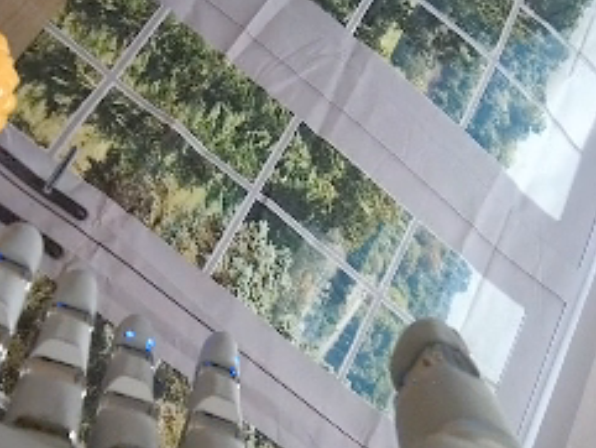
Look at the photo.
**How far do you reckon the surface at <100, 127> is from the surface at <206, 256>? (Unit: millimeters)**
171

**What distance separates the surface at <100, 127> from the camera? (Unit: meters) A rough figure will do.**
0.59

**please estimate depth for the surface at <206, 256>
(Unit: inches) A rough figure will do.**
24

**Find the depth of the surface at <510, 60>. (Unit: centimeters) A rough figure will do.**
92

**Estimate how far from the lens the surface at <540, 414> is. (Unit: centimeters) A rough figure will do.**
76

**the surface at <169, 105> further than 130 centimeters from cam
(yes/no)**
No

